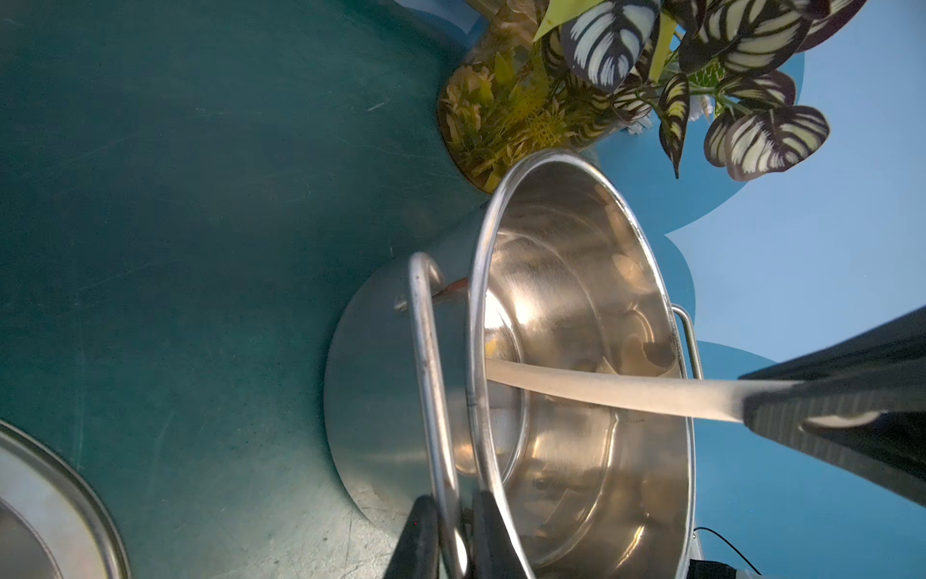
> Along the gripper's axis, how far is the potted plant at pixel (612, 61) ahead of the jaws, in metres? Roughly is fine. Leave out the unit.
0.18
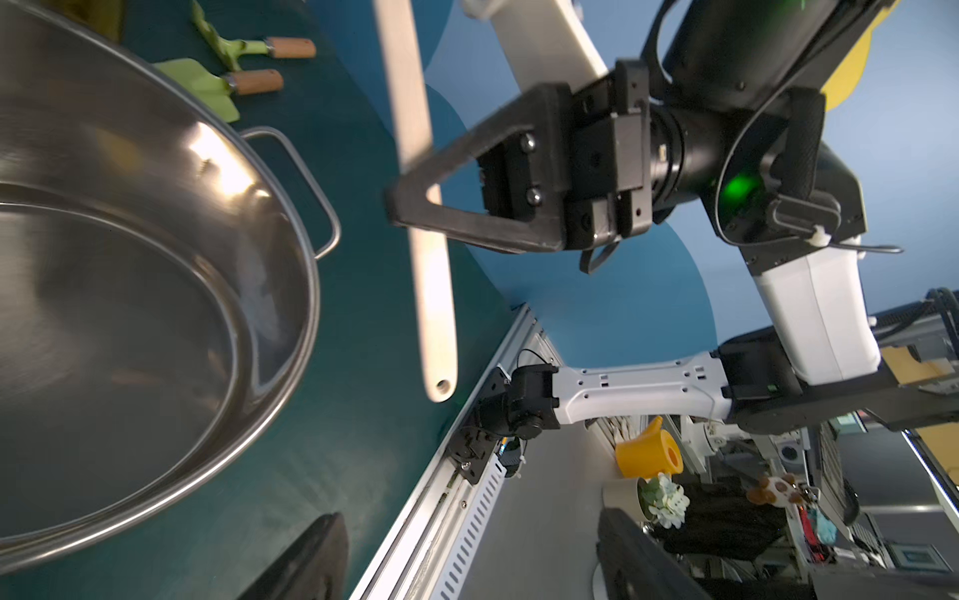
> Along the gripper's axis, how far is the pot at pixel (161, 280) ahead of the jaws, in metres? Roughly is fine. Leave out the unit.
0.22
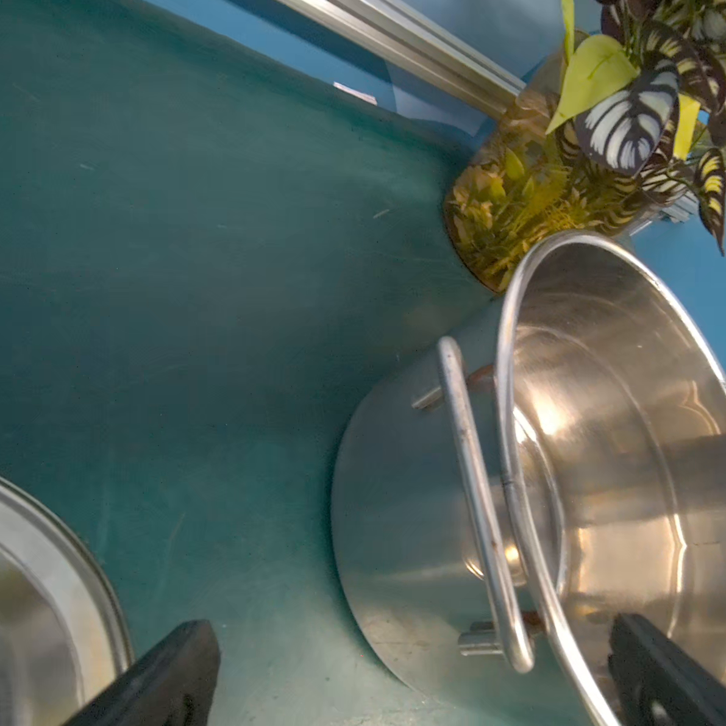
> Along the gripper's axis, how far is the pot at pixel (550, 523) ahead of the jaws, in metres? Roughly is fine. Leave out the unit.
0.22
